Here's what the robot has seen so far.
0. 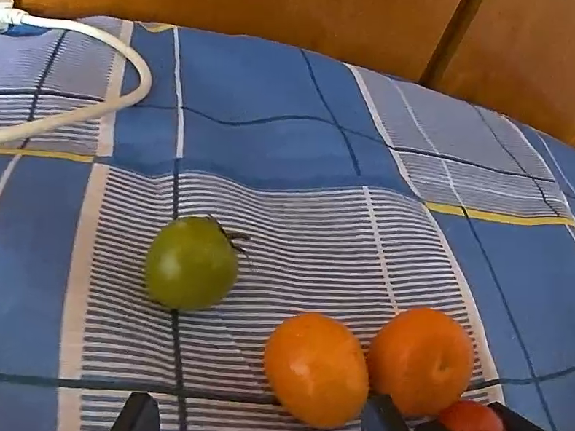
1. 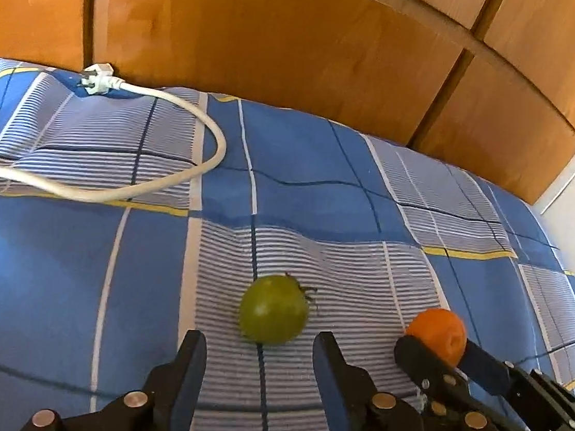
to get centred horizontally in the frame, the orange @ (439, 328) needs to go left.
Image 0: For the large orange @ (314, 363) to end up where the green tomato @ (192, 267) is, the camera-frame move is 1.5 inches left, 1.2 inches up and 0.4 inches forward.
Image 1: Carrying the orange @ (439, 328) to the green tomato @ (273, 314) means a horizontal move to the left in the frame.
